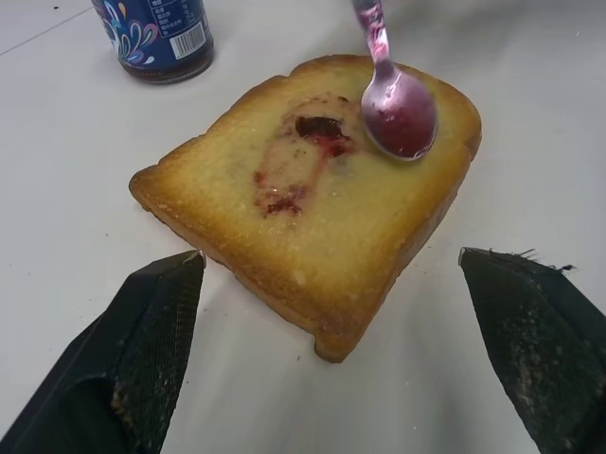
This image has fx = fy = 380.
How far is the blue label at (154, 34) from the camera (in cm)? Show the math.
Real size ≈ 5.4 cm
Opposite edges: (108, 34), (209, 34)
Apparent size = 209 − 108 = 101 px
Distance from the camera = focal length × real size / apparent size = 380 × 5.4 / 101 = 20.3 cm
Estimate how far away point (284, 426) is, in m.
0.114
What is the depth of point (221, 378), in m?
0.123
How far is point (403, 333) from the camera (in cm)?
12.8
